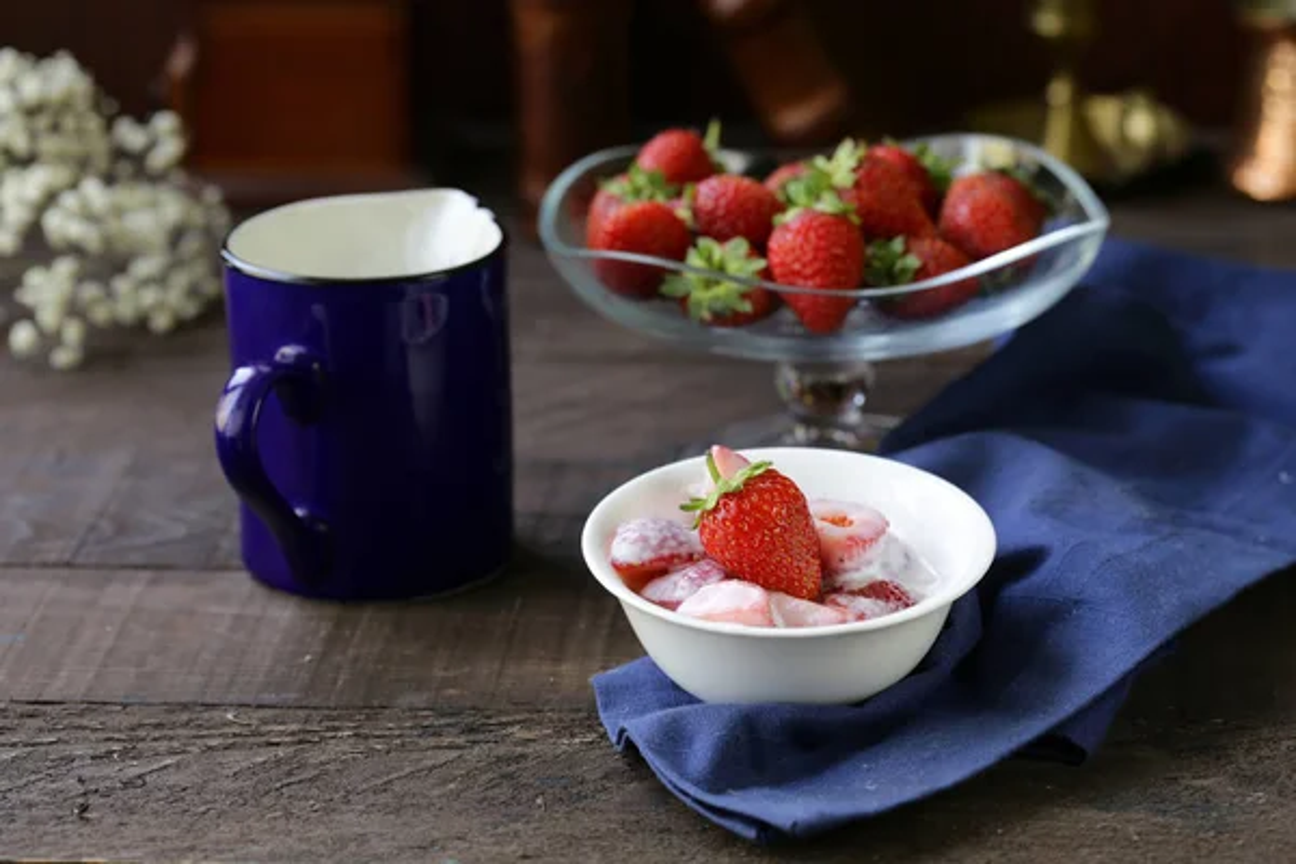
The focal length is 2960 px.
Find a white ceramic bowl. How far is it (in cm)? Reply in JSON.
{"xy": [819, 646], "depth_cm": 82.8}
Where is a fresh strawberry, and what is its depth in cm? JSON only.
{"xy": [761, 530], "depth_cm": 84.3}
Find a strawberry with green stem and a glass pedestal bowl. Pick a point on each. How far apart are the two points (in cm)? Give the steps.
Strawberry with green stem: at (817, 255), depth ≈ 97.6 cm
Glass pedestal bowl: at (865, 333), depth ≈ 100.1 cm
Difference across the image ≈ 3.0 cm
Depth difference = 100.1 − 97.6 = 2.5 cm
Distance = √(difference across the image² + depth difference²) = √(3.0² + 2.5²) = 3.9 cm
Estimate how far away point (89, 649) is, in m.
0.922
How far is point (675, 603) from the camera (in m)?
0.848
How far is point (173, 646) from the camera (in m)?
0.922
